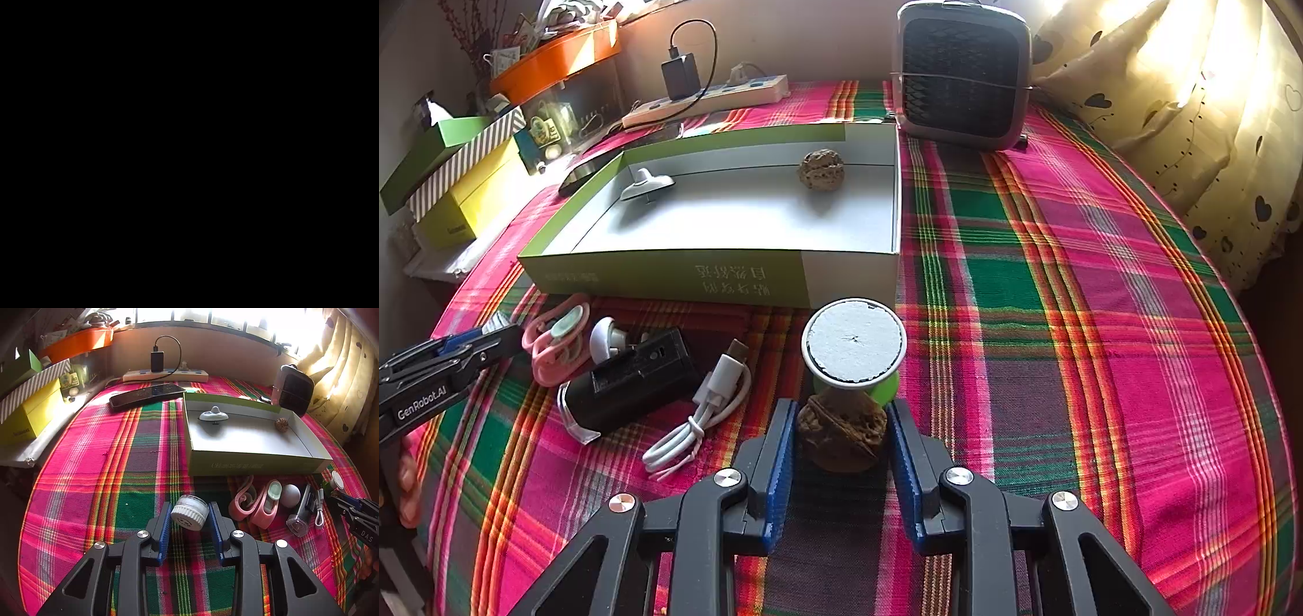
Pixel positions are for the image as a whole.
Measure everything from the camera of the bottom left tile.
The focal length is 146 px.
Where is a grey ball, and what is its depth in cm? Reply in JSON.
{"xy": [290, 495], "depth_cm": 12.3}
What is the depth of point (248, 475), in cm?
15.6
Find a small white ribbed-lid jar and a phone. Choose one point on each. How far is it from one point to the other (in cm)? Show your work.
Small white ribbed-lid jar: pixel (190, 512), depth: about 9.9 cm
Phone: pixel (146, 396), depth: about 25.4 cm
Gap in the image plane: about 19.3 cm
Depth gap = 25.4 - 9.9 = 15.5 cm
Total distance = sqrt(gap in the image plane^2 + depth gap^2) = sqrt(19.3^2 + 15.5^2) = 24.8 cm
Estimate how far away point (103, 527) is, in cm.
10.7
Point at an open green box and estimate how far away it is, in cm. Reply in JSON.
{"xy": [248, 464], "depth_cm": 14.1}
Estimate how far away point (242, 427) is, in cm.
22.4
